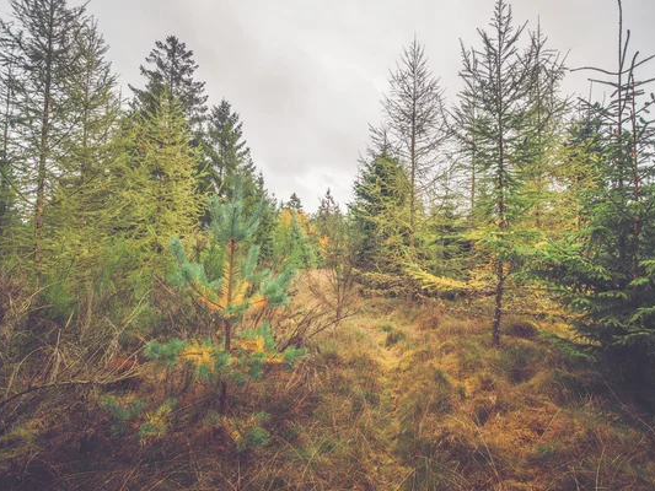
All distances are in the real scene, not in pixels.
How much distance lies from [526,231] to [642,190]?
1.58 metres

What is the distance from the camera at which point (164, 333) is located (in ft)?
15.5

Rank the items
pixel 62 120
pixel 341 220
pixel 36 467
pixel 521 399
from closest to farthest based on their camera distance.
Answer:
pixel 36 467 < pixel 521 399 < pixel 62 120 < pixel 341 220

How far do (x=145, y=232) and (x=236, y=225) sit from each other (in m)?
7.71

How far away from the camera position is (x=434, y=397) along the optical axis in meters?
4.12

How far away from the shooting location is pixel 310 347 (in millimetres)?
5306

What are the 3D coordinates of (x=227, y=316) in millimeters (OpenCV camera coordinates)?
(-1080, 773, 2854)

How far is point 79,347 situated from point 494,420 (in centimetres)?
507

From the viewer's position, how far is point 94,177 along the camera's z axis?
21.5 feet

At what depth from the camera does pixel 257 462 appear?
9.38 feet

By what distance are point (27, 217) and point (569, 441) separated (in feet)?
34.4

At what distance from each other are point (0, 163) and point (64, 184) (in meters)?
1.35

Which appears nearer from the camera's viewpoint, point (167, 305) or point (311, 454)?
point (311, 454)

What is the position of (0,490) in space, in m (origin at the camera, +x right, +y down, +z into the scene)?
(-2.46, 1.85, 2.00)

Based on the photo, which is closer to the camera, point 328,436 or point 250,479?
point 250,479

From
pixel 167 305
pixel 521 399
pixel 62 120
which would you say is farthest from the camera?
pixel 62 120

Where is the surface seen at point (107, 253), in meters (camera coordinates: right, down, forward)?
(-4.68, 0.17, 5.63)

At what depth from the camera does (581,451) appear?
285 cm

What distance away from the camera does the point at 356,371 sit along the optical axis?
5.22 metres

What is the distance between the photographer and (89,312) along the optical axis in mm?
2737

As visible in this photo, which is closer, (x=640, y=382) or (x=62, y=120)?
(x=640, y=382)

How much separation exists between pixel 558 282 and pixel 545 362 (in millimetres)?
1554

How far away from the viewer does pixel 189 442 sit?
2.94m
